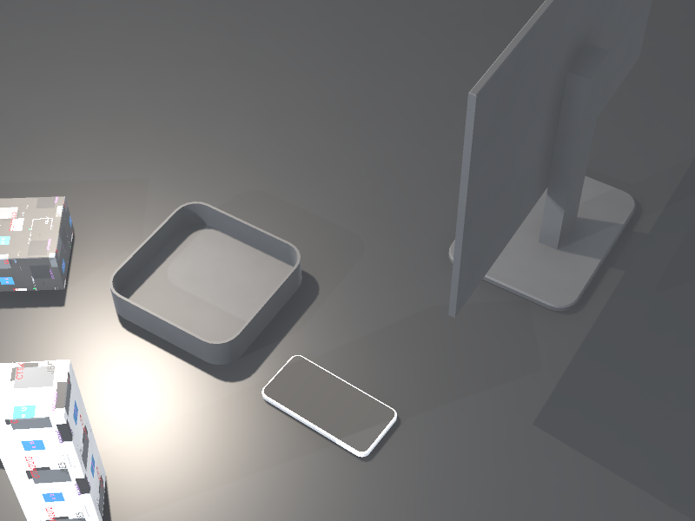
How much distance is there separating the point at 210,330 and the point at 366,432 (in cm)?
23.1

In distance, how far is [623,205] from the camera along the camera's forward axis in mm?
1499

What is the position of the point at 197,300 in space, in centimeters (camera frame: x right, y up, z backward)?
(-17.8, -4.7, -141.3)

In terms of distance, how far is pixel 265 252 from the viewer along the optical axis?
4.793 ft

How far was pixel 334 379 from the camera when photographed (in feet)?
4.36

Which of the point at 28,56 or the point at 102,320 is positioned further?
the point at 28,56

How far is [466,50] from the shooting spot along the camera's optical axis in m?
1.72

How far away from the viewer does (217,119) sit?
1626 mm

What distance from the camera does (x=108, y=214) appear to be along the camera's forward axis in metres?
1.51

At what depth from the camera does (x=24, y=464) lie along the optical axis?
1117 mm

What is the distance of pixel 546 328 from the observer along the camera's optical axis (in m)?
1.38

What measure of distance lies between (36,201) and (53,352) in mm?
198

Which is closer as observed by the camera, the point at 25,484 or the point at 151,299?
the point at 25,484

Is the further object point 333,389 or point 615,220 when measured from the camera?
point 615,220

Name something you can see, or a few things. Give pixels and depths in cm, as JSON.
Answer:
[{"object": "tray", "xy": [207, 282], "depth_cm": 143.0}, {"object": "phone", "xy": [329, 405], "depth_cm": 130.6}]

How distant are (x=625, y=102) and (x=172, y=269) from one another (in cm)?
67.0

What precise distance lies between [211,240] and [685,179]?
24.30 inches

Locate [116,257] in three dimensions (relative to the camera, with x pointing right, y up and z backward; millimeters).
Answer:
(-284, 4, -1462)
